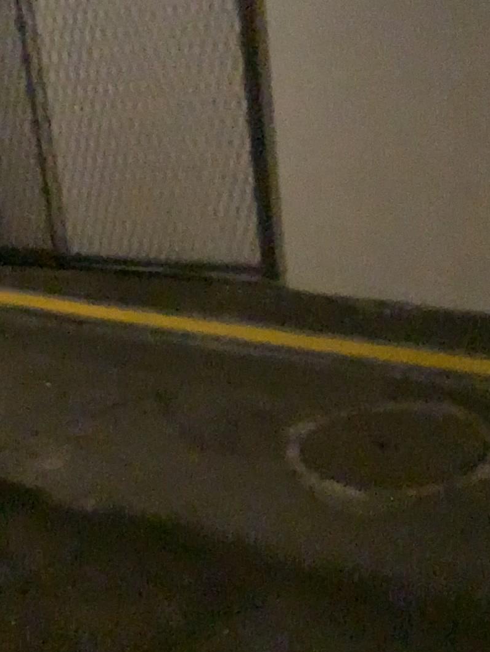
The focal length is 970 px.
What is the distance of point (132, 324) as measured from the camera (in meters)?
4.90

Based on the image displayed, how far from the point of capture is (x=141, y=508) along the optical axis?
3.12 m

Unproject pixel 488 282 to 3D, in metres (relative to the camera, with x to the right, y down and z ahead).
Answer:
(1.16, -0.21, 4.60)

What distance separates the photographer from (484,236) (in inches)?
179

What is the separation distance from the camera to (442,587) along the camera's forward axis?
257 cm

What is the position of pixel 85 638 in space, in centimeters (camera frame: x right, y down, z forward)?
(-40, 78, 247)

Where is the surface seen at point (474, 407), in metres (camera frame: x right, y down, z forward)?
(0.87, 0.31, 3.66)

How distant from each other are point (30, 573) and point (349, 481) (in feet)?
3.44

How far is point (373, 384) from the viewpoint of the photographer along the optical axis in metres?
3.95

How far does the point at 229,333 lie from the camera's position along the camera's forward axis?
4.66 metres

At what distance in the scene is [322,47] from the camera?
15.6 ft

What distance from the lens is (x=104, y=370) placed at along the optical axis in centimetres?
435

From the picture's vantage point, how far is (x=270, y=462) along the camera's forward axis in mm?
3359
